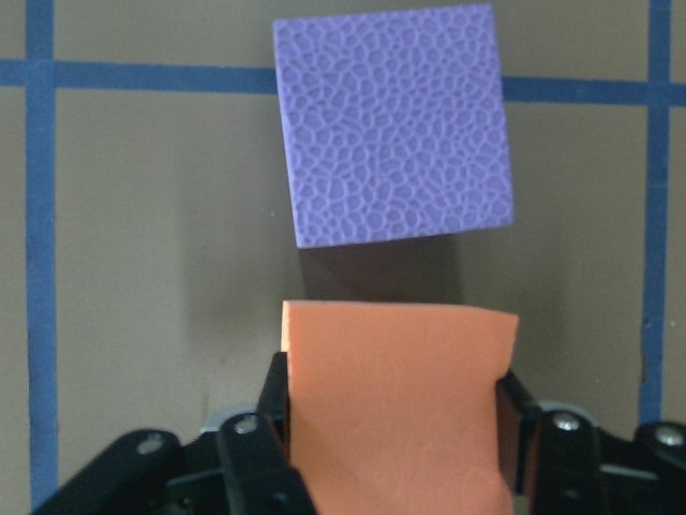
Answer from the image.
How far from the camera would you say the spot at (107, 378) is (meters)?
approx. 0.187 m
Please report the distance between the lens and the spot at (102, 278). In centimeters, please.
approx. 18.6 cm
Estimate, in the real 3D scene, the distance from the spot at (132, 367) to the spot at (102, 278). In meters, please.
approx. 0.035 m
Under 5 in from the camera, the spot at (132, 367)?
no
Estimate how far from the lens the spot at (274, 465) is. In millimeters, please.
approx. 90 mm
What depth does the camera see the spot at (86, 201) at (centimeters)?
approx. 18.4 cm
